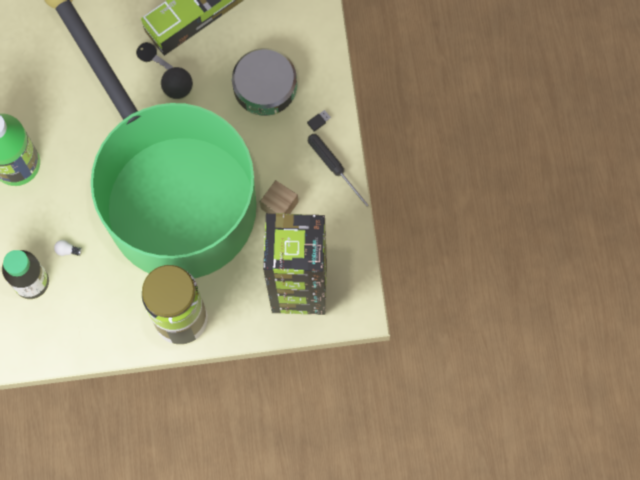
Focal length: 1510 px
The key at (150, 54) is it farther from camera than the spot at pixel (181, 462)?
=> no
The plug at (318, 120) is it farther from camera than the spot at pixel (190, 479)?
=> no
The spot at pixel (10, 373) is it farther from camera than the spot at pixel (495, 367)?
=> no
